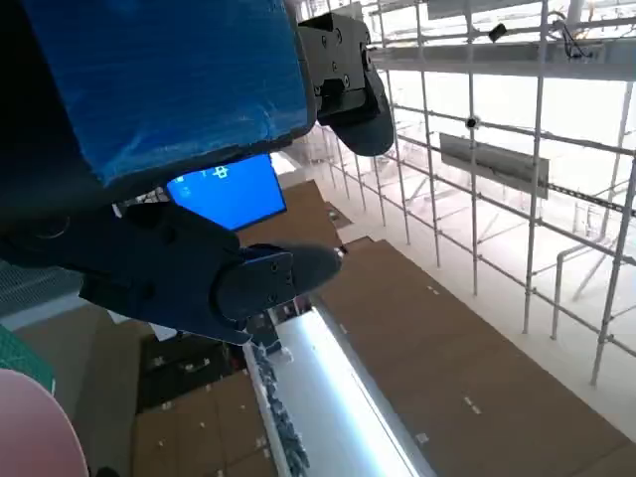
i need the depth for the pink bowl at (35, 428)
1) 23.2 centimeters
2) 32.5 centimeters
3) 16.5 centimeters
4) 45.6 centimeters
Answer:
2)
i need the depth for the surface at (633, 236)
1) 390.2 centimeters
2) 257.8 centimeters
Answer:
2)
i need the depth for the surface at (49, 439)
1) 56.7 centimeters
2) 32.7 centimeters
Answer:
2)
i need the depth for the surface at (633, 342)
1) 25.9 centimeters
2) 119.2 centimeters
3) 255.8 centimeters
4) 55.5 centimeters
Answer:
3)
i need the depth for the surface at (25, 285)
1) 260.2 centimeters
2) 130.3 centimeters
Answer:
2)
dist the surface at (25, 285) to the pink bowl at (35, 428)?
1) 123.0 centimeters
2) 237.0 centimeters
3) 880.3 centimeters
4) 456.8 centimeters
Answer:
1)
